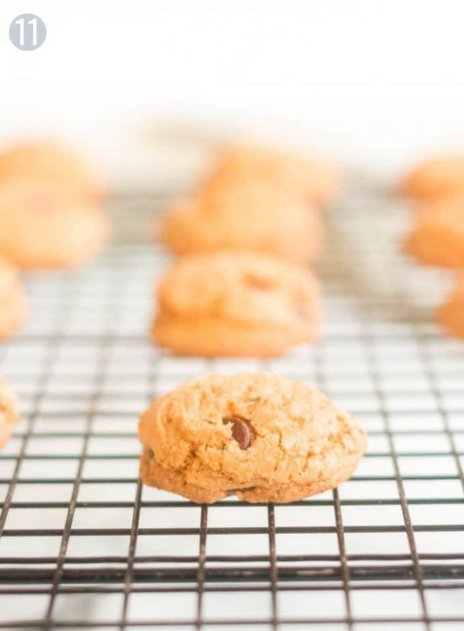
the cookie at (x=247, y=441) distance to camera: 0.35 m
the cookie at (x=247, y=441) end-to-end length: 0.06 m
